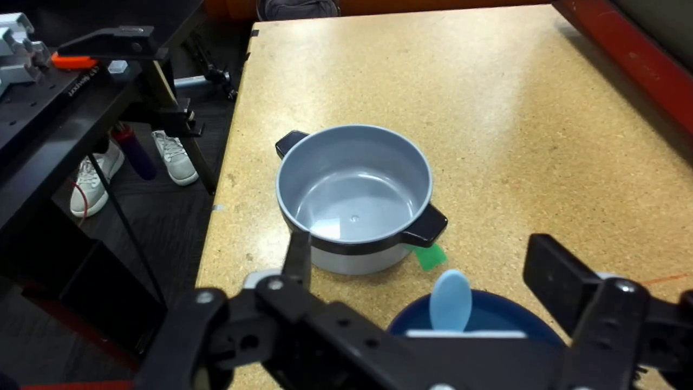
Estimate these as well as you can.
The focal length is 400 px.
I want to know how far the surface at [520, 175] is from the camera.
Approximately 0.386 metres.

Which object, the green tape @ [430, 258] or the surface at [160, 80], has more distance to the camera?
The surface at [160, 80] is the more distant one.

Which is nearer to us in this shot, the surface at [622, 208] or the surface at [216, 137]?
Going with the surface at [622, 208].

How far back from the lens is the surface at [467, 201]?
It's about 0.369 metres away.

